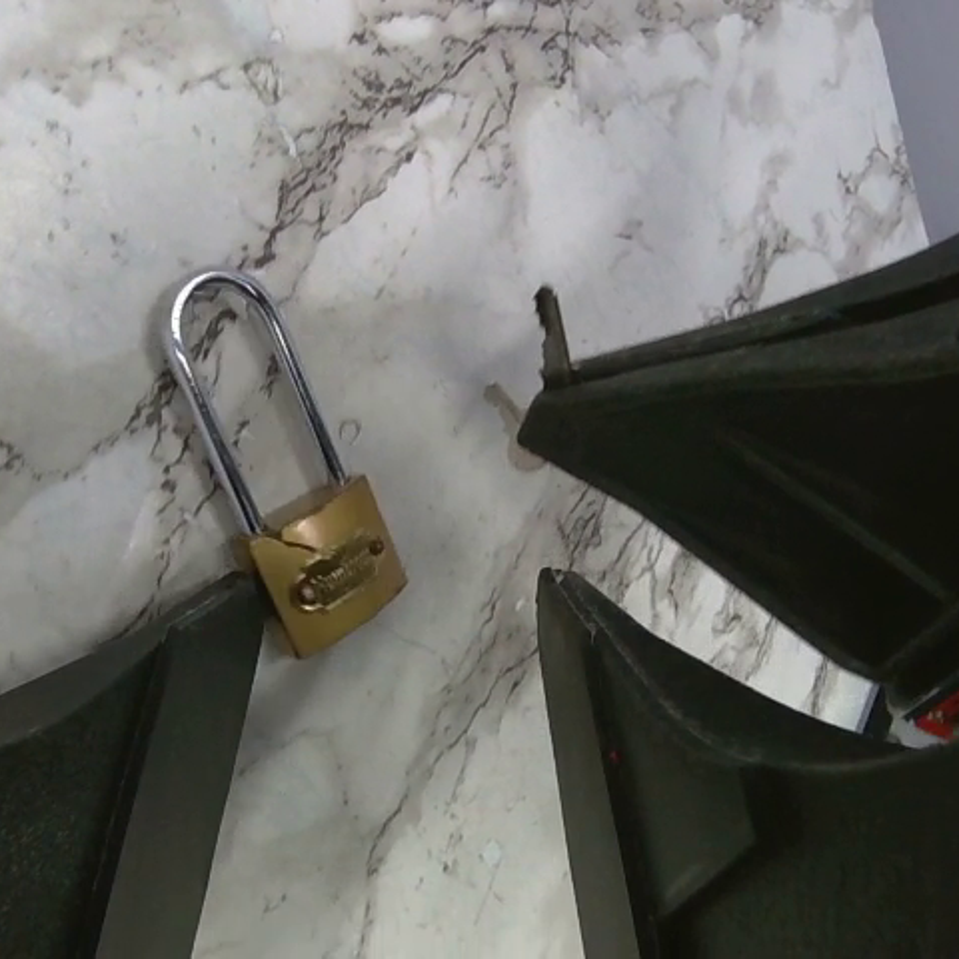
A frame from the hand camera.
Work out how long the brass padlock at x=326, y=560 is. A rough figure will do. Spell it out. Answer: seventy-two millimetres
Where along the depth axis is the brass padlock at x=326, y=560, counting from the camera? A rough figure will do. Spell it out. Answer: one hundred fifty-one millimetres
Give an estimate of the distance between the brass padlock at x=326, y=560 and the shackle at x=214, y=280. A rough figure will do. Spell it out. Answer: fifty-seven millimetres
